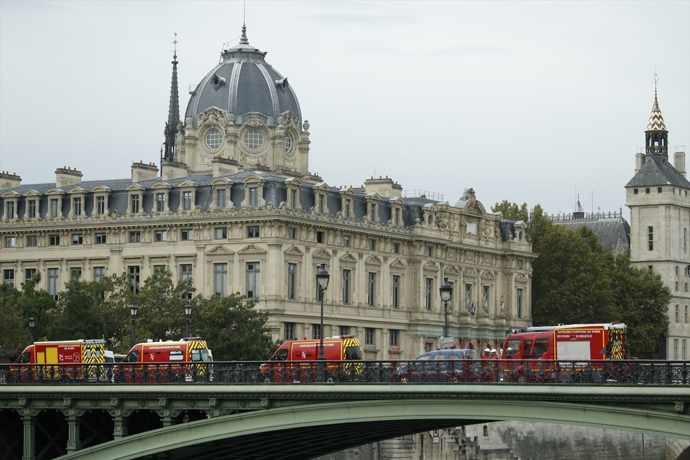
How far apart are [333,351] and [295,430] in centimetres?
2031

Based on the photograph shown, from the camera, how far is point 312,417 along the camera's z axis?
53500 millimetres

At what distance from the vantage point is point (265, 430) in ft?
178

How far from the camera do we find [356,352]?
77125mm

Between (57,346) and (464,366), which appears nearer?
(464,366)

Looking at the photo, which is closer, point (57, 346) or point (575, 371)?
point (575, 371)

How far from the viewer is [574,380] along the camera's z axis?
4991 cm

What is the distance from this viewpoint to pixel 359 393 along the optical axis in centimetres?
5250

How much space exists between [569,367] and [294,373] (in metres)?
9.35

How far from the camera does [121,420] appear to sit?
58.2 m

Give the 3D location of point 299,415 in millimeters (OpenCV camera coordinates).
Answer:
(-1380, 5668, 53562)

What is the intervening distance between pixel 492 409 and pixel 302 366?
8.06 meters

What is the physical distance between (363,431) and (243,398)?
321 inches

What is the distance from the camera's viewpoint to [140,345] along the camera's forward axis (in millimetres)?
74125

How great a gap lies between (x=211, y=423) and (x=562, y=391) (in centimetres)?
1222

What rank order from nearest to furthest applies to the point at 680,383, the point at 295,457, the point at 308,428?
the point at 680,383 < the point at 308,428 < the point at 295,457

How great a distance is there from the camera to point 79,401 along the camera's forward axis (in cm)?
5966

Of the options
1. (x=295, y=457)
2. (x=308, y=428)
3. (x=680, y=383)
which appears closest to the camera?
(x=680, y=383)

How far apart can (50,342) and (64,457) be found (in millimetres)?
15269

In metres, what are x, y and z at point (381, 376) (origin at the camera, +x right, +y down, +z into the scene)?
(1.12, 4.49, 53.53)

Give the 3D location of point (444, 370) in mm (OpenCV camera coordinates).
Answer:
(3026, 4272, 53469)

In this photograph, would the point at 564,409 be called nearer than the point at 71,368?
Yes

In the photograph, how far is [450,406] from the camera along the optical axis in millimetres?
51219
